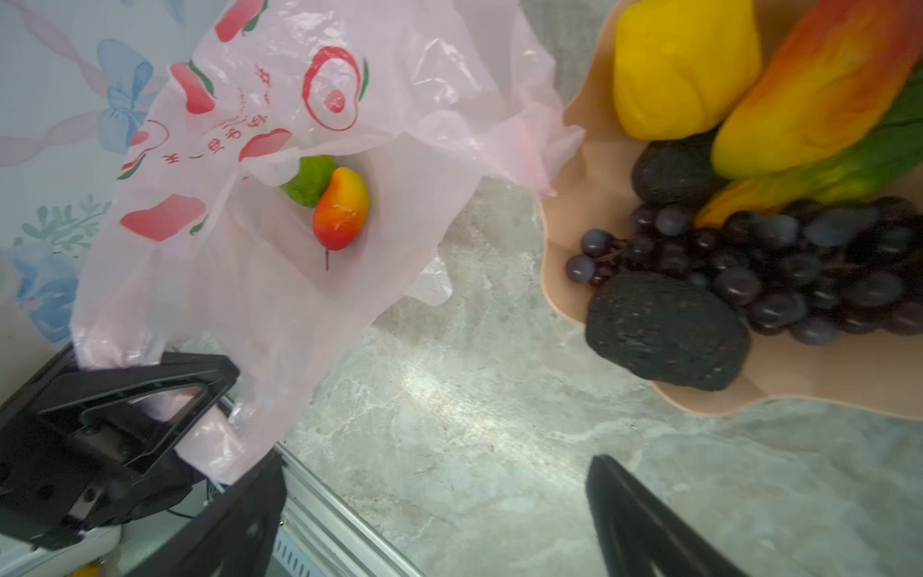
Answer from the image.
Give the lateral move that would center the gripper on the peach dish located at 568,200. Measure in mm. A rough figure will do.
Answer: 94 to the right
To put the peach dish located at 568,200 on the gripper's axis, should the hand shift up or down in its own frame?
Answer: up
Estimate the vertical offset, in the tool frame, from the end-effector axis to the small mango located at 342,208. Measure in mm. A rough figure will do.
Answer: 6 up
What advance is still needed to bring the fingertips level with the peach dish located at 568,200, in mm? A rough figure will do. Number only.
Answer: 183
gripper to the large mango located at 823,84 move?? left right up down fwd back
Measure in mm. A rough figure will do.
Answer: 169 to the right, 99 up, 105 forward
